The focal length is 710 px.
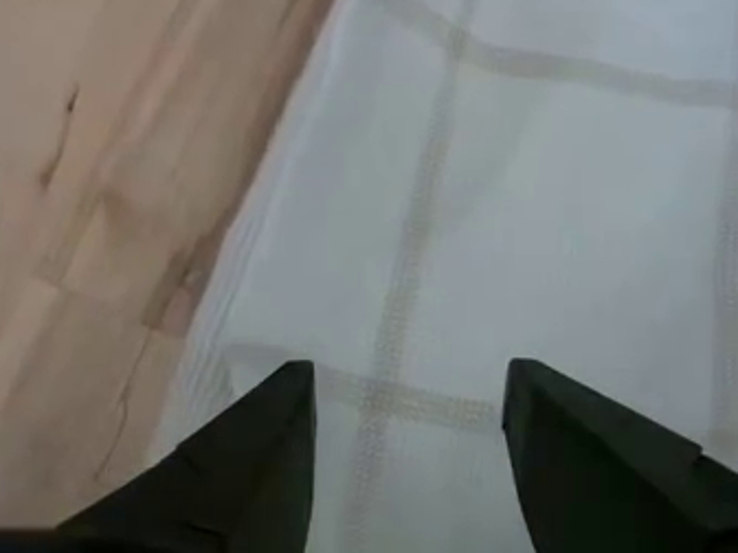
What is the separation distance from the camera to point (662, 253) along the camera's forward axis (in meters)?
0.166

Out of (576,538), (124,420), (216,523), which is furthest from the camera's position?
(124,420)

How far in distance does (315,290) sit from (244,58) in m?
0.058

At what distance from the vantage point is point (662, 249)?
0.166 m

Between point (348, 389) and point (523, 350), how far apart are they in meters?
0.039

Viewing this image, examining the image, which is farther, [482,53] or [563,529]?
[482,53]

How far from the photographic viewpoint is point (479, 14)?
175mm

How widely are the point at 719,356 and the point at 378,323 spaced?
0.076 meters

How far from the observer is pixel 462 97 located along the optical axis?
0.168m

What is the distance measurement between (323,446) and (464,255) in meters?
0.052

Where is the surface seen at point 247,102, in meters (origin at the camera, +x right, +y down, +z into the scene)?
(-0.028, -0.040, 0.162)

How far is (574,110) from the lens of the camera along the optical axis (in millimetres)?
171

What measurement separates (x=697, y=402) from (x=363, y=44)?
110 mm

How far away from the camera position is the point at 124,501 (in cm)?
6.3

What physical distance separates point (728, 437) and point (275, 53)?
132mm

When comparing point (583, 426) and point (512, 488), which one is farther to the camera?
point (512, 488)

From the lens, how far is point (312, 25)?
169 mm

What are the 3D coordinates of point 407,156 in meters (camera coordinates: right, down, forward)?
(0.008, -0.027, 0.163)

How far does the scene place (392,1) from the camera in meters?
0.172

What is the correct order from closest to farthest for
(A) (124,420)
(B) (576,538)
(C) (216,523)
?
(C) (216,523) → (B) (576,538) → (A) (124,420)

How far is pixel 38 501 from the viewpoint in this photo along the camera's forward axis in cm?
13.5

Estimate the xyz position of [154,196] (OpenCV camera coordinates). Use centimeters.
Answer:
(-4.7, -1.8, 15.4)

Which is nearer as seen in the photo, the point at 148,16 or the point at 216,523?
the point at 216,523
